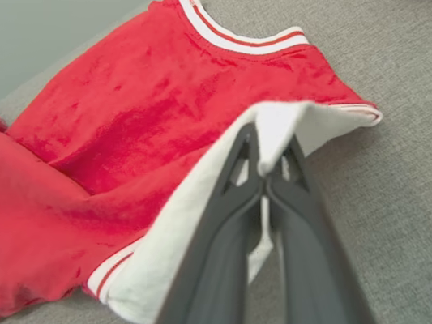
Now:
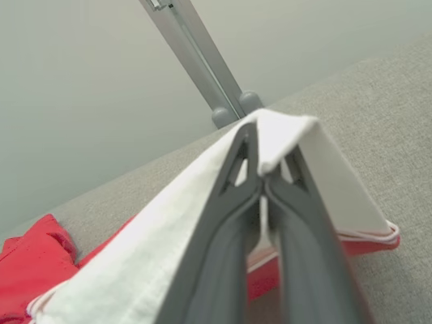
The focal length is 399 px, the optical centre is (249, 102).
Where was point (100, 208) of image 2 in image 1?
[33, 91]
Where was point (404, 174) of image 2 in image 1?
out of view
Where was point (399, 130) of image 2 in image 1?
out of view
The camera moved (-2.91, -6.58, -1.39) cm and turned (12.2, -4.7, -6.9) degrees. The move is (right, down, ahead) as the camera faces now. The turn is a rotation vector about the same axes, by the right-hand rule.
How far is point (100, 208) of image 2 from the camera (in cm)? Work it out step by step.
In image 1: (33, 91)
Lens distortion: small
With the camera's turn undone = (33, 91) rotated by (-12.2, 4.7, 6.9) degrees = (69, 152)
Disparity in y = 152 - 208 = -56 px
Pixels from centre = 152 - 102 = 50 px
Depth = (focal length × move down - pixels from centre × move ahead) / disparity = (399 × (-6.58) - 50 × (-1.39)) / (-56) = (-2625.42 - (-69.5)) / (-56) = -2555.92 / (-56) = 45.6 cm
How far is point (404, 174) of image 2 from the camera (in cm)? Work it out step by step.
In image 1: out of view, so can't triangulate
Depth ≈ 29.6 cm
